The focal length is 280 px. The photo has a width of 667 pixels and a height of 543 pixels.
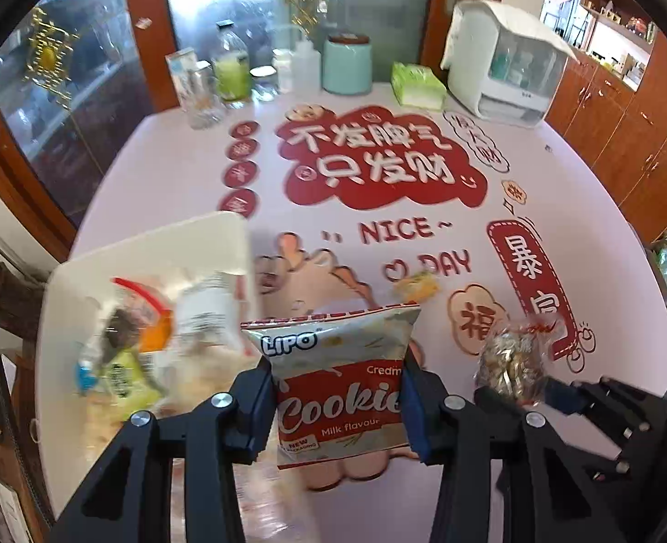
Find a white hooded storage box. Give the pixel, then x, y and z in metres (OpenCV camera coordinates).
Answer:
[506,62], at (0.357, -0.435, 0.380)

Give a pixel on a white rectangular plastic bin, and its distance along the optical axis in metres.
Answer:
[152, 246], 0.224 metres

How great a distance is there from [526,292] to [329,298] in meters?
0.242

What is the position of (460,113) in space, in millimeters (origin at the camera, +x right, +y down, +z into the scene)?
(281, -351, 509)

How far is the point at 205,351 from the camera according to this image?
20.0 centimetres

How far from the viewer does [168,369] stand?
20.6 cm

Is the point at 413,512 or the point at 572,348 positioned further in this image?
the point at 572,348

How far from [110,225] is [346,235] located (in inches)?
14.07

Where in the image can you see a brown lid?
(349,39)

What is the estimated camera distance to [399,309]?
0.328 feet

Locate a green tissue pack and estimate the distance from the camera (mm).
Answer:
[416,86], 463 mm

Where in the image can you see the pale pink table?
(565,186)

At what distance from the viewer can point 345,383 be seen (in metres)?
0.096

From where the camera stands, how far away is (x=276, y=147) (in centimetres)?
40.8

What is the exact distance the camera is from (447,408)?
0.071 m

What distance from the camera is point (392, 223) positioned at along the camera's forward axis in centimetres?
33.3

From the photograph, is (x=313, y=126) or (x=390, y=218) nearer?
(x=390, y=218)

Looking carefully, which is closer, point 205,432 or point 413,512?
point 205,432

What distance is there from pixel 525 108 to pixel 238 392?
741mm

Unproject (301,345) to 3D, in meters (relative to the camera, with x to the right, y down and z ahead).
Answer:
(-0.011, 0.025, 0.094)

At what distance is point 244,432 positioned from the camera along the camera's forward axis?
0.219 ft

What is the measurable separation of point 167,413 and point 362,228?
0.278 meters
